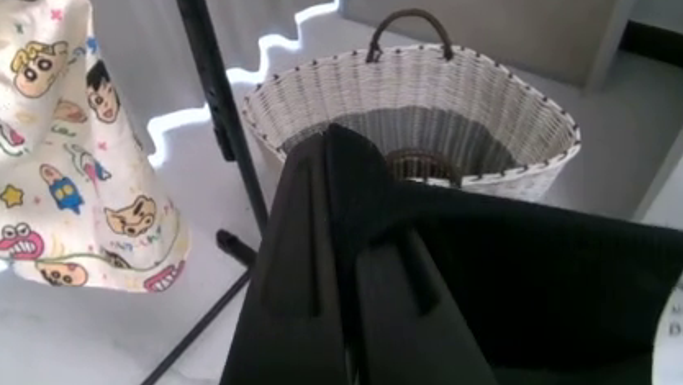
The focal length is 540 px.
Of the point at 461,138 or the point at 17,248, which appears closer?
the point at 17,248

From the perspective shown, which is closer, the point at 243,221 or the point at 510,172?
the point at 510,172

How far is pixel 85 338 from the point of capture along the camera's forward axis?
107.9 cm

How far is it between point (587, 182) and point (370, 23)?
2.689 ft

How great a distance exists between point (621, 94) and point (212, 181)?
42.64 inches

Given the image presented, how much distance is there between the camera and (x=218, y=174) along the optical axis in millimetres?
1337

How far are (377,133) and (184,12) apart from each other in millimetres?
538

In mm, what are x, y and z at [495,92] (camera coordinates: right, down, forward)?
(254, -168, 917)

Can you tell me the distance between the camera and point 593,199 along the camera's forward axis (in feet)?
4.124

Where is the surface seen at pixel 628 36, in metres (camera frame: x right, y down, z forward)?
(0.772, -0.424, 1.514)

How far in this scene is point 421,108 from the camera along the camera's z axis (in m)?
1.027

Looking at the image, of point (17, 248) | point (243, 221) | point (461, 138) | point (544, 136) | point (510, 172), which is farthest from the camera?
point (243, 221)

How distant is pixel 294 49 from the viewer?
164.2cm

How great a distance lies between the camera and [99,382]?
3.365 ft

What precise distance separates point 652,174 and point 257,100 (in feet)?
3.101

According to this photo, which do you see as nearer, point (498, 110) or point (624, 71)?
point (498, 110)

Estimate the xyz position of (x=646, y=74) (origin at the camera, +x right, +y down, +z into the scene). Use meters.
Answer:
(0.805, -0.316, 1.496)

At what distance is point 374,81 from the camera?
97.3cm

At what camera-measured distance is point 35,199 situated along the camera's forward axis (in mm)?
516

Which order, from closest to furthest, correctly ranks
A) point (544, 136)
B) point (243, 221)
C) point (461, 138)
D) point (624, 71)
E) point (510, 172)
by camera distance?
point (510, 172)
point (544, 136)
point (461, 138)
point (243, 221)
point (624, 71)

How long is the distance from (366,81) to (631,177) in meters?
0.712

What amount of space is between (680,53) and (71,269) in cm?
155.7

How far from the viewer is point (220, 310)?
111.2 centimetres
